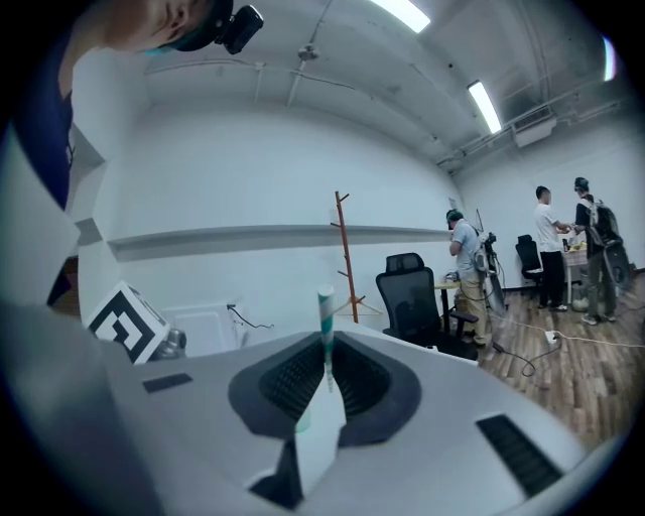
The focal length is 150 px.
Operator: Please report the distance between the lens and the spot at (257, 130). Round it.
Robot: The camera is 112 cm from the spot at (257, 130).
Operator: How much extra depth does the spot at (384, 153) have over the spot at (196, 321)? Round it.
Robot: The spot at (384, 153) is 140 cm farther back.
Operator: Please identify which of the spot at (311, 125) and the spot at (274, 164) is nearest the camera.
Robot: The spot at (274, 164) is nearer.
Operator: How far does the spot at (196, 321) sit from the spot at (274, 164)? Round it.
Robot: roughly 125 cm
